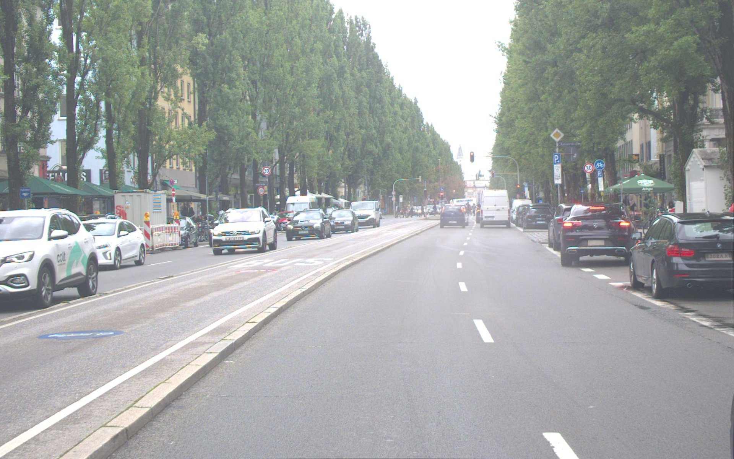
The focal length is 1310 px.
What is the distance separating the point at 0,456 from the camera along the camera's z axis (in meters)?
7.62

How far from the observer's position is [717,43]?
128 feet

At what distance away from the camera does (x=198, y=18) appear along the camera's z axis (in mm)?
73837

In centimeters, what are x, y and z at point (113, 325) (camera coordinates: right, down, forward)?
(-314, 125, 1637)

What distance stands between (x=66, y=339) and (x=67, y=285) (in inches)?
307

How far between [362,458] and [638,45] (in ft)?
117

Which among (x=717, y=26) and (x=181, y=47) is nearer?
(x=717, y=26)

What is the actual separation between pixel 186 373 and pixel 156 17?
193ft

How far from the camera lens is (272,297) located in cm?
2035

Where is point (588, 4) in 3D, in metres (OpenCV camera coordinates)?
(7.25, -7.09, 42.45)

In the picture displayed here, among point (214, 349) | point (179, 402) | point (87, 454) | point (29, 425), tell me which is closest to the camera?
point (87, 454)

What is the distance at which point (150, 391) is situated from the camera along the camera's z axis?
1022 centimetres

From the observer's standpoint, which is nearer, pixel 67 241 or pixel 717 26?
pixel 67 241

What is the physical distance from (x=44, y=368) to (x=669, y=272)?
1262cm

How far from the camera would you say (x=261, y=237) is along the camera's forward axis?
46338 mm

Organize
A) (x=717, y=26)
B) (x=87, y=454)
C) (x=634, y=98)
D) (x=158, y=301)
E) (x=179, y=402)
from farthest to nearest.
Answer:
(x=634, y=98)
(x=717, y=26)
(x=158, y=301)
(x=179, y=402)
(x=87, y=454)

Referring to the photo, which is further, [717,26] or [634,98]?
[634,98]

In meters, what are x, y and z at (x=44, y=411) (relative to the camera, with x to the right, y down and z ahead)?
(-2.30, 1.33, 9.38)

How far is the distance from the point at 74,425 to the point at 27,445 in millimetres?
532

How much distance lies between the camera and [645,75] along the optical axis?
41743mm

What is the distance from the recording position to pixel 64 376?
37.4 feet

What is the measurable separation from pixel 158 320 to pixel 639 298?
28.0 ft

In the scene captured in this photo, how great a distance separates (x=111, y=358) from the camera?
1273 centimetres
